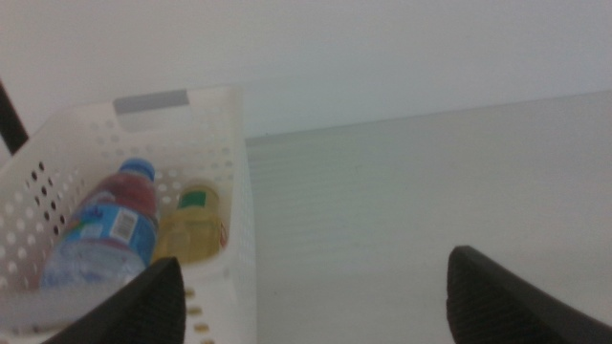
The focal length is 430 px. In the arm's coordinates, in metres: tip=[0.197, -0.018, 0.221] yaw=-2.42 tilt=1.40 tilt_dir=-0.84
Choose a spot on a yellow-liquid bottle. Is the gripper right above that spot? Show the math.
Yellow-liquid bottle: pixel (192, 225)
Going straight down, the gripper lands: below the picture
Error right in the picture ≈ -0.118 m
Error up in the picture ≈ 0.222 m
Picture right, in the arm's axes = (cos(yaw), sin(yaw)) = (cos(-2.42), sin(-2.42)) = (-0.751, -0.661)
Picture up, in the arm's axes = (-sin(yaw), cos(yaw)) = (0.661, -0.751)
Move = error right × picture right + error up × picture up = -0.118 × (-0.751, -0.661) + 0.222 × (0.661, -0.751) = (0.235, -0.089) m
Target = tip + move = (0.197, -0.018) + (0.235, -0.089) = (0.432, -0.107) m
Length of the move = √(0.235² + (-0.089)²) = 0.251 m
Lined up (within 0.02 m)? 0.251 ≥ 0.02, so no
